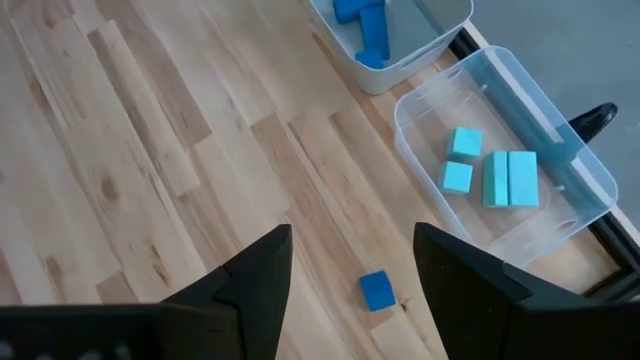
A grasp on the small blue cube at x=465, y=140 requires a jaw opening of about 4 centimetres.
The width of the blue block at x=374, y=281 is 3 centimetres.
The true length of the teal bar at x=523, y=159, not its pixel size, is 6 centimetres.
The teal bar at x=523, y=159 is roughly 3 centimetres across.
